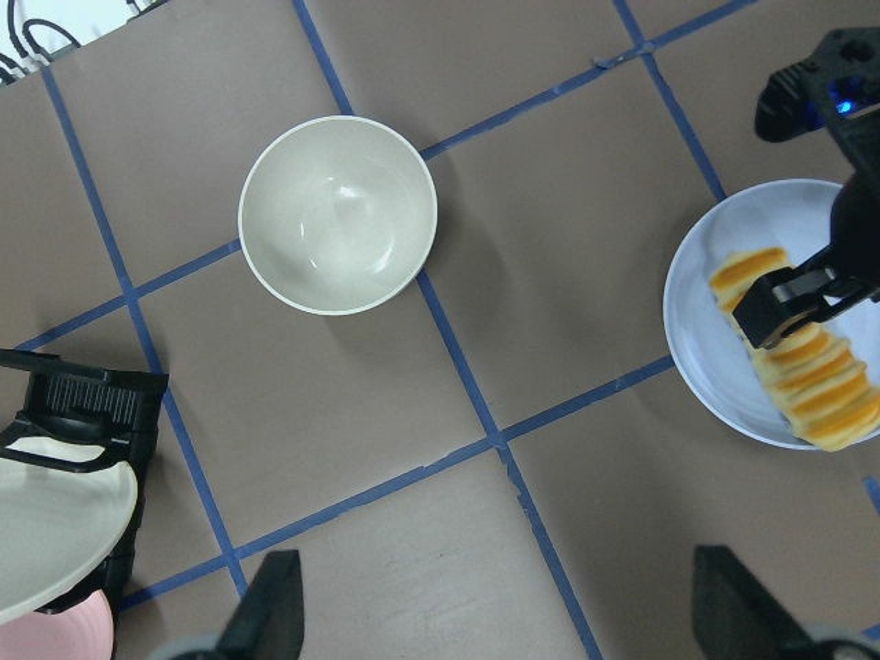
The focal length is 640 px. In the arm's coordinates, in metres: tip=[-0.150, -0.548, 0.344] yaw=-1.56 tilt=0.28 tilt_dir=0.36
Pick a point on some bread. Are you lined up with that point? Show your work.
Bread: pixel (811, 374)
Where the gripper would land: (508, 469)
Error right in the image ≈ 0.211 m
Error up in the image ≈ 0.064 m
Image right, in the arm's axes = (cos(yaw), sin(yaw)) = (cos(-1.56), sin(-1.56)) = (0.011, -1.000)
Image up, in the arm's axes = (-sin(yaw), cos(yaw)) = (1.000, 0.011)
Move = error right × image right + error up × image up = 0.211 × (0.011, -1.000) + 0.064 × (1.000, 0.011) = (0.066, -0.210) m
Goal = tip + move = (-0.150, -0.548) + (0.066, -0.210) = (-0.084, -0.758) m
Length of the move = √(0.066² + (-0.210)²) = 0.220 m
Lined up (within 0.02 m)? 0.220 ≥ 0.02, so no
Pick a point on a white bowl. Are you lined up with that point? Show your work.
White bowl: pixel (337, 206)
Where the gripper would land: (508, 469)
Error right in the image ≈ -0.134 m
Error up in the image ≈ 0.217 m
Image right, in the arm's axes = (cos(yaw), sin(yaw)) = (cos(-1.56), sin(-1.56)) = (0.011, -1.000)
Image up, in the arm's axes = (-sin(yaw), cos(yaw)) = (1.000, 0.011)
Move = error right × image right + error up × image up = -0.134 × (0.011, -1.000) + 0.217 × (1.000, 0.011) = (0.216, 0.136) m
Goal = tip + move = (-0.150, -0.548) + (0.216, 0.136) = (0.066, -0.412) m
Length of the move = √(0.216² + 0.136²) = 0.255 m
Lined up (within 0.02 m)? 0.255 ≥ 0.02, so no
